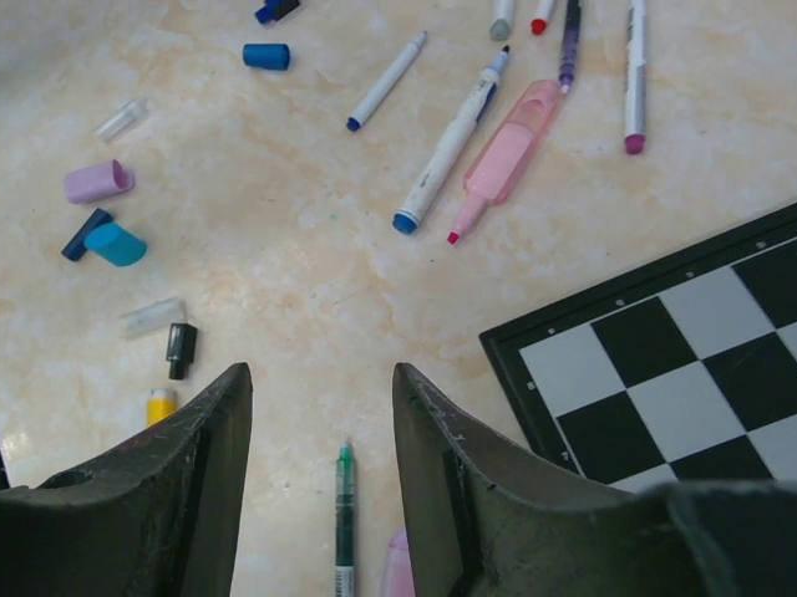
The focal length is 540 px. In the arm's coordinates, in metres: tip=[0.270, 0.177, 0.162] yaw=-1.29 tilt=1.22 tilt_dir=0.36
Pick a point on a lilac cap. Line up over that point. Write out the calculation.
Lilac cap: at (105, 179)
Where the gripper would land: (386, 434)
Gap right in the picture ≈ -0.184 m
Gap up in the picture ≈ 0.168 m
Picture right, in the arm's axes = (cos(yaw), sin(yaw)) = (cos(-1.29), sin(-1.29)) = (0.277, -0.961)
Picture up, in the arm's axes = (-sin(yaw), cos(yaw)) = (0.961, 0.277)
Move = gap right * picture right + gap up * picture up = -0.184 * (0.277, -0.961) + 0.168 * (0.961, 0.277) = (0.110, 0.223) m
Goal = tip + move = (0.270, 0.177) + (0.110, 0.223) = (0.380, 0.400) m
Length of the move = sqrt(0.110^2 + 0.223^2) = 0.249 m
Lined up already (within 0.02 m)? 0.249 >= 0.02, so no
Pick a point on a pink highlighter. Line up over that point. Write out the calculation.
Pink highlighter: at (503, 158)
Where the gripper would land: (386, 434)
Gap right in the picture ≈ 0.074 m
Gap up in the picture ≈ 0.151 m
Picture right, in the arm's axes = (cos(yaw), sin(yaw)) = (cos(-1.29), sin(-1.29)) = (0.277, -0.961)
Picture up, in the arm's axes = (-sin(yaw), cos(yaw)) = (0.961, 0.277)
Move = gap right * picture right + gap up * picture up = 0.074 * (0.277, -0.961) + 0.151 * (0.961, 0.277) = (0.166, -0.029) m
Goal = tip + move = (0.270, 0.177) + (0.166, -0.029) = (0.436, 0.148) m
Length of the move = sqrt(0.166^2 + (-0.029)^2) = 0.169 m
Lined up already (within 0.02 m)? 0.169 >= 0.02, so no
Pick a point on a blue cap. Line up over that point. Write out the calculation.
Blue cap: at (262, 55)
Where the gripper would land: (386, 434)
Gap right in the picture ≈ -0.076 m
Gap up in the picture ≈ 0.255 m
Picture right, in the arm's axes = (cos(yaw), sin(yaw)) = (cos(-1.29), sin(-1.29)) = (0.277, -0.961)
Picture up, in the arm's axes = (-sin(yaw), cos(yaw)) = (0.961, 0.277)
Move = gap right * picture right + gap up * picture up = -0.076 * (0.277, -0.961) + 0.255 * (0.961, 0.277) = (0.224, 0.144) m
Goal = tip + move = (0.270, 0.177) + (0.224, 0.144) = (0.494, 0.321) m
Length of the move = sqrt(0.224^2 + 0.144^2) = 0.266 m
Lined up already (within 0.02 m)? 0.266 >= 0.02, so no
